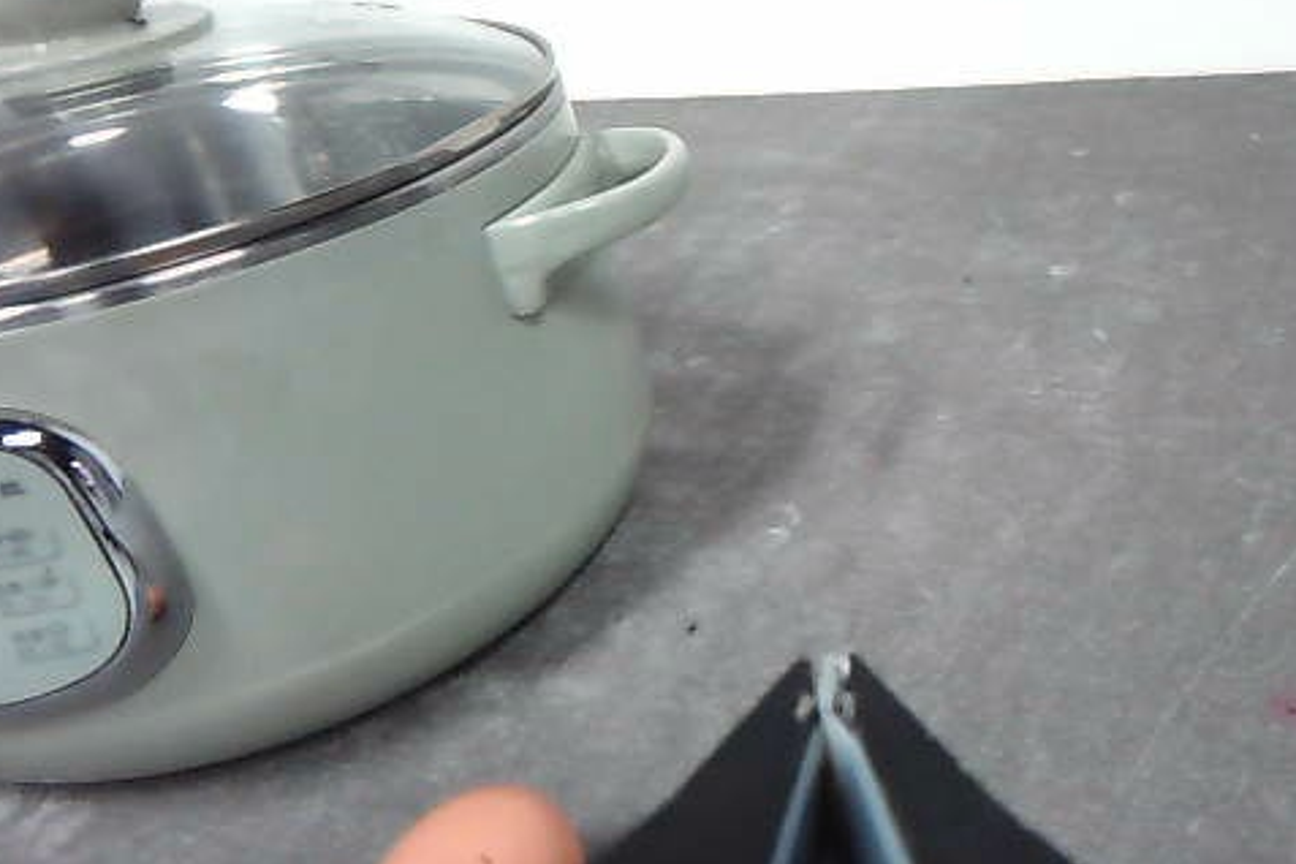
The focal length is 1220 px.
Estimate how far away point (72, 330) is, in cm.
24.3
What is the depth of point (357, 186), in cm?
27.0
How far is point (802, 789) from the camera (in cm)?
10.1
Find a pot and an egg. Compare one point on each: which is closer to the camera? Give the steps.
Pot: at (267, 427), depth: about 26.7 cm
Egg: at (471, 859), depth: about 23.8 cm
Depths: 23.8 < 26.7
Closer: egg
